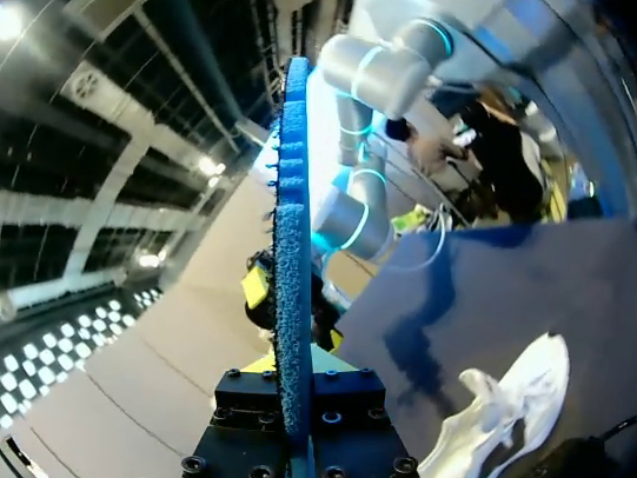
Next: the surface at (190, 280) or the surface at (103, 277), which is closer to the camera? The surface at (190, 280).
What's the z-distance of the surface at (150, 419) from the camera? 1.29 metres.
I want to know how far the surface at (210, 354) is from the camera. 2.26 metres.
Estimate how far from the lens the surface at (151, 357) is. 1.85 metres.
